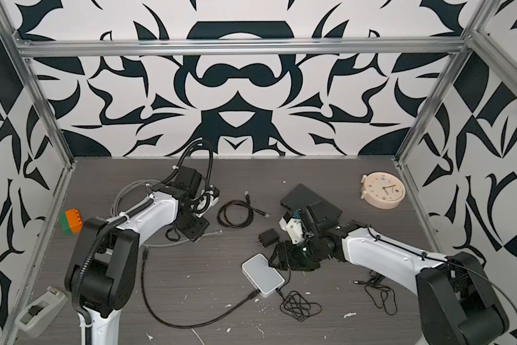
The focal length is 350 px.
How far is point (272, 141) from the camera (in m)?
1.25
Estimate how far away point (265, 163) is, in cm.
124.9
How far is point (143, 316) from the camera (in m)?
0.89
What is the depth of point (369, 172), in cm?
115.1
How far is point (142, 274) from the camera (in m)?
0.95
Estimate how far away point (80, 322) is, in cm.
57.7
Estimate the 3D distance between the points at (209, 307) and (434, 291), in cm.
55.9
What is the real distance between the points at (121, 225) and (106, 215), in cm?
52.8
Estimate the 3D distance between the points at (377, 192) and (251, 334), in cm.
60.0
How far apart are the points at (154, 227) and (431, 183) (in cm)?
93.9
